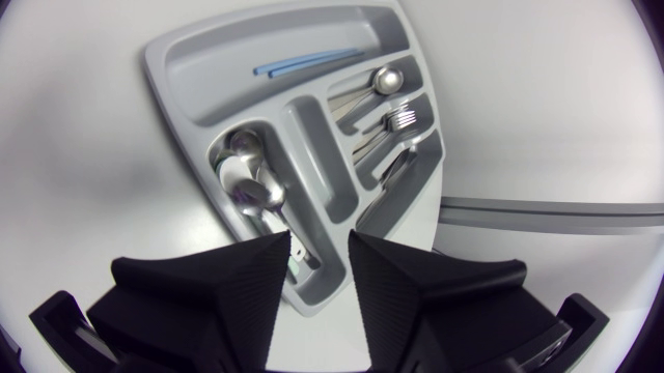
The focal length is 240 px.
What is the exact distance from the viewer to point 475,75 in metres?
0.47

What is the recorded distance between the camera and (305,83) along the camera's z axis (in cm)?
19.2

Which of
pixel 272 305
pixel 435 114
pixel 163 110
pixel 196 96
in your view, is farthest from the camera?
pixel 435 114

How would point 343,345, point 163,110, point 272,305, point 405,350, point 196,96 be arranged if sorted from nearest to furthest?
1. point 405,350
2. point 272,305
3. point 163,110
4. point 196,96
5. point 343,345

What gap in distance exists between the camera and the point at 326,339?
27.0cm

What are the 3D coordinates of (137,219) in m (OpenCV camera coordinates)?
(-0.141, 0.034, 0.137)

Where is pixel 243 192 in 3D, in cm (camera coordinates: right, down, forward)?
(-6.1, 1.4, 17.4)

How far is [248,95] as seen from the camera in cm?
20.2

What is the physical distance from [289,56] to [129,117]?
17.3cm

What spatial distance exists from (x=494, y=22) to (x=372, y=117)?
16.71 inches

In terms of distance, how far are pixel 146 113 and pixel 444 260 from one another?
0.672ft

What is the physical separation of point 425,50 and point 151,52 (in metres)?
0.60

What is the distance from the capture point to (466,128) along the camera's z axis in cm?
59.3

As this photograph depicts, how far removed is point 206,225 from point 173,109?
3.85 inches

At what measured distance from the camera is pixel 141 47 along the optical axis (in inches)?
5.13

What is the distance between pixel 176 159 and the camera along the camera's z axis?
0.16 meters

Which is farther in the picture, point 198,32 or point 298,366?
point 298,366

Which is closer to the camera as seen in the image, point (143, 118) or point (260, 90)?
point (143, 118)

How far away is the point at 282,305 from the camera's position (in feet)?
0.74

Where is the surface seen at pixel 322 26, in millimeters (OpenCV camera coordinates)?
(0, -191, 261)

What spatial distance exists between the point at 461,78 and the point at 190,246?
65.6cm

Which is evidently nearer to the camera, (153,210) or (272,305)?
(272,305)

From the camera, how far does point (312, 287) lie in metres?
0.24
